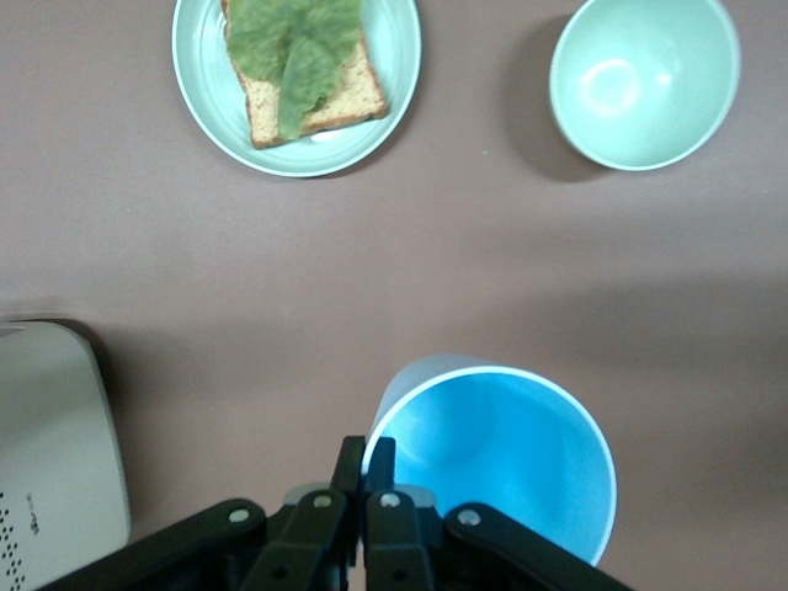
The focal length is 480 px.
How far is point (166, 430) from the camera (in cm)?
46.8
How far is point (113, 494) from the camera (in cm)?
44.3
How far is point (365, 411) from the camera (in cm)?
45.9
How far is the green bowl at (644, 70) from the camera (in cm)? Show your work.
Actual size ~ 13.5 cm
Edges: (549, 84), (736, 84)
Apparent size = 736 - 549 = 187 px
Depth = focal length * actual size / apparent size = 480 * 13.5 / 187 = 34.7 cm
